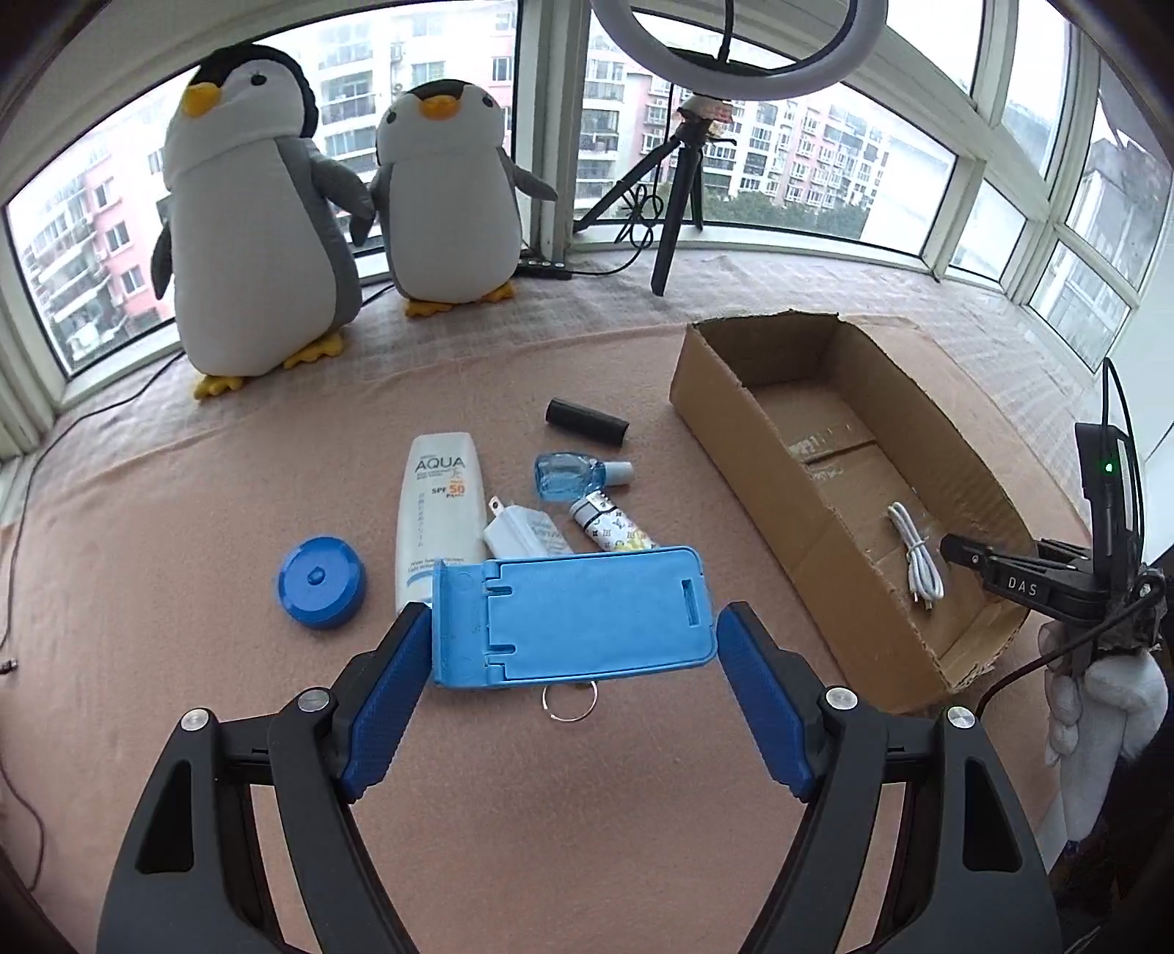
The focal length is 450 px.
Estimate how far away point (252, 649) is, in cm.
17.9
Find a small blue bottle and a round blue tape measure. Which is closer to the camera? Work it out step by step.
Small blue bottle: pixel (564, 475), depth ≈ 24.5 cm
Round blue tape measure: pixel (320, 577), depth ≈ 19.6 cm
Comparison: 19.6 < 24.5
Closer: round blue tape measure
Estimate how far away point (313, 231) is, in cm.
26.4
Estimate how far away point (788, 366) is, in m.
0.321
